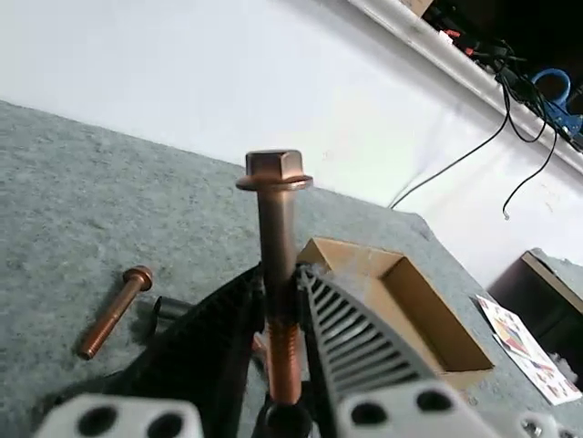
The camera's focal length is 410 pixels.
[request] How far into the scene is the copper bolt near <276, 229>, counting from the camera in cm?
[reply] 10.7 centimeters
[request] How far into the scene is the spot at <567, 200>, counting from the camera in cm?
[reply] 99.7 centimeters
[request] How far into the scene is the spot at <125, 264>, counting from the camera in cm?
[reply] 29.7 centimeters
[request] How far into the scene is the spot at <497, 72>, counting from the camera in cm?
[reply] 61.4 centimeters
[request] How far into the scene is the spot at <556, 312>, counting from the camera in cm?
[reply] 103.5 centimeters
[request] How far into the scene is the spot at <470, 40>, counting from the camera in cm?
[reply] 59.9 centimeters
